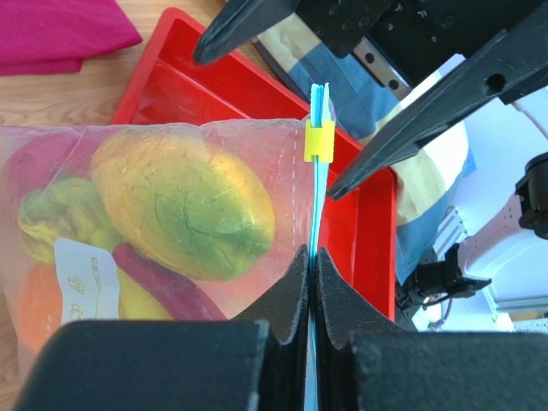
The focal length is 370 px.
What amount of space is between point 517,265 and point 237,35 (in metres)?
0.95

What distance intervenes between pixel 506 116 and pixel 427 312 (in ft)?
1.54

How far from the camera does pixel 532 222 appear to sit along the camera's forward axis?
1.343ft

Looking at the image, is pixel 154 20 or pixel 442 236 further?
pixel 442 236

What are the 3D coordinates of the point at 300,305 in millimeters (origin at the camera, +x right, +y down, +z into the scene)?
(7, 25, 91)

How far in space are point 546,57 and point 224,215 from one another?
0.15 metres

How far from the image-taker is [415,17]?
182 millimetres

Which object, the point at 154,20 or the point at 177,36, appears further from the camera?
the point at 154,20

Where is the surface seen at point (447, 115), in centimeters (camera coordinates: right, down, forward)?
(7.4, -3.8, 15.1)

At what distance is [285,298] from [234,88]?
18.55 inches

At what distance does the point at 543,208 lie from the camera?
15.43 inches

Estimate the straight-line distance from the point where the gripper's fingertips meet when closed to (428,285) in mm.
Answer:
603

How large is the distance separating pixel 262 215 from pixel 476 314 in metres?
0.88

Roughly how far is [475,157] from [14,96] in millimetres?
880

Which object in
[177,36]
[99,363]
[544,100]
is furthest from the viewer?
[177,36]

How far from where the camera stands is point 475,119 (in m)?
0.82

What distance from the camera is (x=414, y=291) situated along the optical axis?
2.251 feet

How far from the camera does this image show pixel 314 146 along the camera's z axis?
13.1 cm

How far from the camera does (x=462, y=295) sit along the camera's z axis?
2.093 ft

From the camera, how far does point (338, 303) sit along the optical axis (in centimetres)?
9.0

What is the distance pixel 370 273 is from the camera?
0.58m

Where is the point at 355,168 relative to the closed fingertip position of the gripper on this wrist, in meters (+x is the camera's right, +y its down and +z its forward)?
(0.020, -0.036, 0.011)

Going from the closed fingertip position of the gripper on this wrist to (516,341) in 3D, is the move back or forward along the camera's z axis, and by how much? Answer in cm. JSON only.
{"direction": "back", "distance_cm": 11.8}

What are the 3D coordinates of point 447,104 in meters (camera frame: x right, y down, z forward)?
(0.074, -0.043, 0.150)

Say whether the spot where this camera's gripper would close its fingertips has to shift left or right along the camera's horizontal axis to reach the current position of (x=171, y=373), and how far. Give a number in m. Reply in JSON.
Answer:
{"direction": "left", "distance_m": 0.025}

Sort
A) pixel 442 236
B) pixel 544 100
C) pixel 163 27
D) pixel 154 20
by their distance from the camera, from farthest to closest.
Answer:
pixel 442 236 > pixel 154 20 > pixel 163 27 > pixel 544 100

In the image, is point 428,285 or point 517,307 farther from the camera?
point 517,307
